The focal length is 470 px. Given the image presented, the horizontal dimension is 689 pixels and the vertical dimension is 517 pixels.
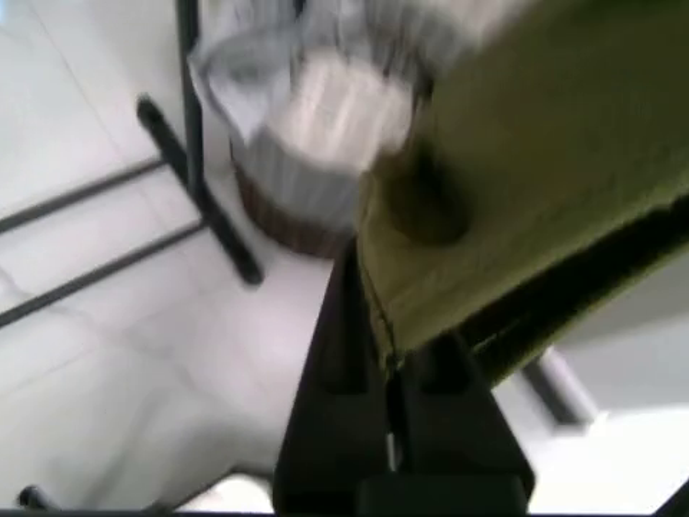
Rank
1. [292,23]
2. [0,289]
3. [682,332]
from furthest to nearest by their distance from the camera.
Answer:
[0,289], [682,332], [292,23]

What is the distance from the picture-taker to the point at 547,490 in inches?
32.44

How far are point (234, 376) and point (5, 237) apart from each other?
0.424 meters

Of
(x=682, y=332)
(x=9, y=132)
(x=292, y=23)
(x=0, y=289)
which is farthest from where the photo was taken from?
(x=9, y=132)

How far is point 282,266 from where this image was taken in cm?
82.5

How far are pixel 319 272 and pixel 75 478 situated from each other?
1.579 ft

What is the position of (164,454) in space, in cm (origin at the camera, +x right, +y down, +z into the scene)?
(-26.3, 28.7, 67.2)

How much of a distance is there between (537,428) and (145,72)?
100.7 centimetres

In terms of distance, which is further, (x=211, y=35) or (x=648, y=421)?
(x=648, y=421)

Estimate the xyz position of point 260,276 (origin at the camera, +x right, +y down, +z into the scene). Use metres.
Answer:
(-0.142, 0.031, 0.792)

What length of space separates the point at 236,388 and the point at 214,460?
10.8 cm

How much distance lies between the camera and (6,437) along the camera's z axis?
24.58 inches

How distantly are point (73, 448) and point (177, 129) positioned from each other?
0.563 metres

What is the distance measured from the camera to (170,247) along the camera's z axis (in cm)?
78.2

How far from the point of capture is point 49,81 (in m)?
0.839

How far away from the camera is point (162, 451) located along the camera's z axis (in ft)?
2.206

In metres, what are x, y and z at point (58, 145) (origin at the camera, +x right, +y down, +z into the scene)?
(-0.502, -0.198, 0.800)

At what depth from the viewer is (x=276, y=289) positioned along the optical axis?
31.78 inches

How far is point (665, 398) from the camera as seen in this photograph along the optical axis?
0.661 meters

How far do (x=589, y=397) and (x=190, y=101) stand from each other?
76.0cm

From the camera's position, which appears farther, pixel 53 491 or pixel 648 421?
pixel 648 421

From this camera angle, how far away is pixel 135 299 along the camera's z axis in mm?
739
